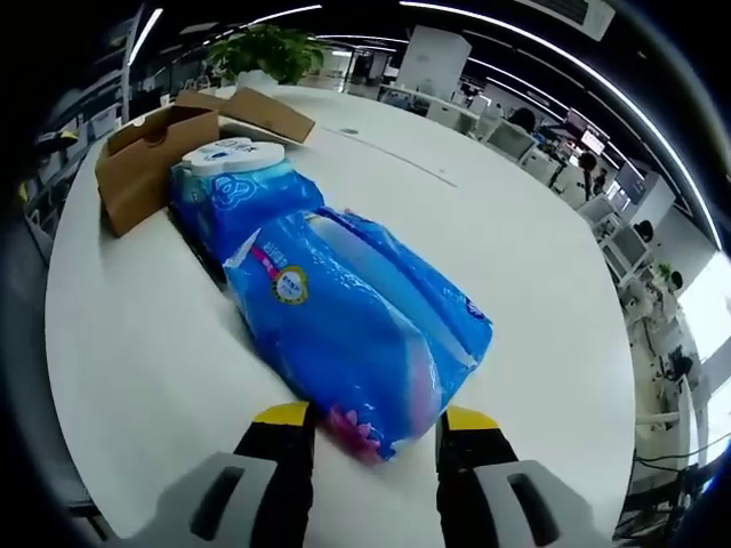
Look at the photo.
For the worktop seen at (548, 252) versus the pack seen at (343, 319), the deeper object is the worktop.
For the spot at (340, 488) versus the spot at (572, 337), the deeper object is the spot at (572, 337).
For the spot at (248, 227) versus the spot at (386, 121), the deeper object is the spot at (386, 121).
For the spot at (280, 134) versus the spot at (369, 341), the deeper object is the spot at (280, 134).
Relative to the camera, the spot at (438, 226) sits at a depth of 25.6 cm.
